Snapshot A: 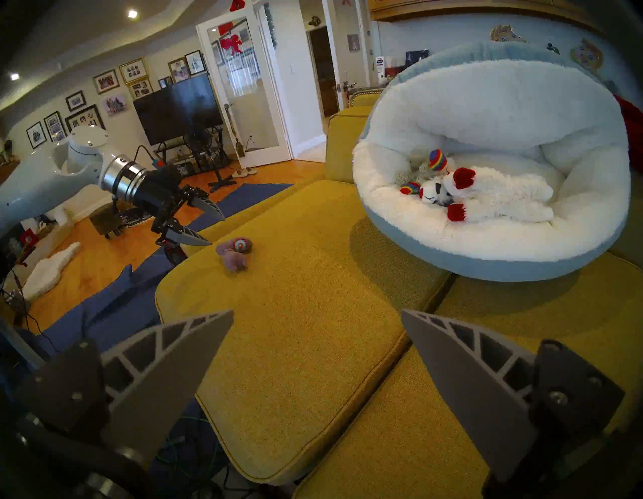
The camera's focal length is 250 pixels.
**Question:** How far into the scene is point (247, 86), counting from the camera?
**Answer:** 3.12 m

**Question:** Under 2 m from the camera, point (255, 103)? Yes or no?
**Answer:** no

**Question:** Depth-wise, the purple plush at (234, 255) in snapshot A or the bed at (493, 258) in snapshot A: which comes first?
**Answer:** the bed

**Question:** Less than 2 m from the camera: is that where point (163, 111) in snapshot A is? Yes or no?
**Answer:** no

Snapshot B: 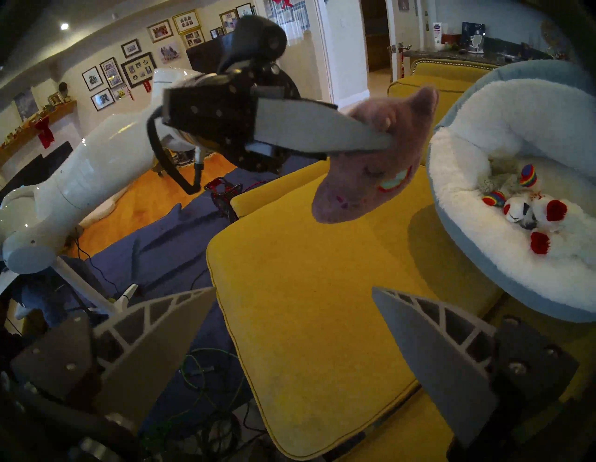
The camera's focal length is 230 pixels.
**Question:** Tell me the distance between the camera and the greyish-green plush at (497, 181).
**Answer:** 0.32 m

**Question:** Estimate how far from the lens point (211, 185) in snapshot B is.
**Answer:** 1.71 m

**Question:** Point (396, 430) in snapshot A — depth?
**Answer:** 0.27 m

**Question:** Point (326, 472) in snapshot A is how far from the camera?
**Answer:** 0.26 m

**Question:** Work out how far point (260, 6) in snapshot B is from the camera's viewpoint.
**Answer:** 2.52 m

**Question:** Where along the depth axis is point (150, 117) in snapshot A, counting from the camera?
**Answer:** 3.69 m

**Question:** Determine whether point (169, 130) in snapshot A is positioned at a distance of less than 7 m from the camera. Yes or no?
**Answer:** yes

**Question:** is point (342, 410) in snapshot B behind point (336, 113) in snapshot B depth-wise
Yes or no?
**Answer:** yes

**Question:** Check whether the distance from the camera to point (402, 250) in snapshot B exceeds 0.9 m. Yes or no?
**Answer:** no

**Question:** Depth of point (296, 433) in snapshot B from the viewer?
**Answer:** 0.30 m

